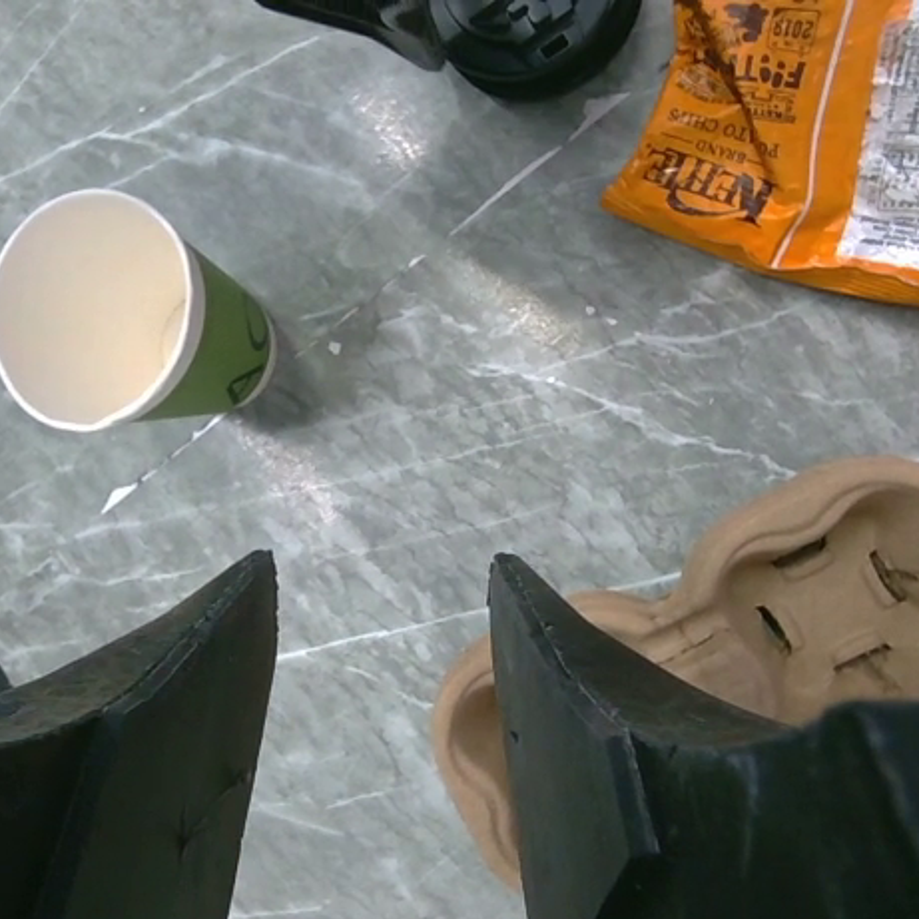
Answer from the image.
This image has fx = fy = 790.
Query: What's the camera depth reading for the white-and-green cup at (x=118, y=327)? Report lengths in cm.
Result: ~33.6 cm
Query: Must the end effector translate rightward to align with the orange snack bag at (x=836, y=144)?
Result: yes
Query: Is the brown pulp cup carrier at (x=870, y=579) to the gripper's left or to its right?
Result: right
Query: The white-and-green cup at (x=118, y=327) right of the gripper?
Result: no
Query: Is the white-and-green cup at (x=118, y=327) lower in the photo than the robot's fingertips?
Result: no
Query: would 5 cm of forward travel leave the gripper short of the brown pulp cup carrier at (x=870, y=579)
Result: yes
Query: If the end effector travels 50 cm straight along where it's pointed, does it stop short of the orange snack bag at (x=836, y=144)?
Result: no
